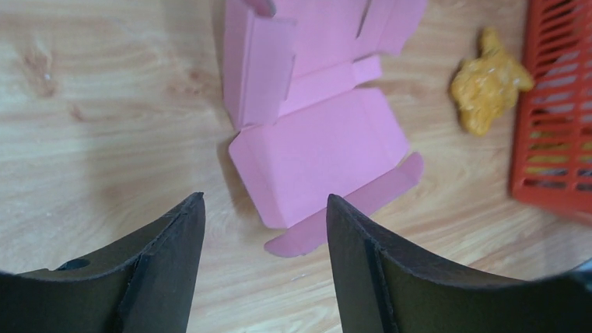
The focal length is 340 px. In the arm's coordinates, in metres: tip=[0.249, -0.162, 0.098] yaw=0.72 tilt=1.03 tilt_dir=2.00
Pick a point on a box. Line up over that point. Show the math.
Box: pixel (321, 141)
Where the gripper would land: (205, 193)
Error right in the image ≈ 0.094 m
Error up in the image ≈ 0.042 m
Image right, in the arm's axes = (cos(yaw), sin(yaw)) = (cos(0.72), sin(0.72)) = (0.752, 0.659)
Image up, in the arm's axes = (-sin(yaw), cos(yaw)) = (-0.659, 0.752)
Move = error right × image right + error up × image up = 0.094 × (0.752, 0.659) + 0.042 × (-0.659, 0.752) = (0.043, 0.094) m
Target = tip + move = (0.249, -0.162) + (0.043, 0.094) = (0.292, -0.068) m
Distance to move = √(0.043² + 0.094²) = 0.103 m
Lined up before the move (within 0.02 m)? 0.103 ≥ 0.02, so no
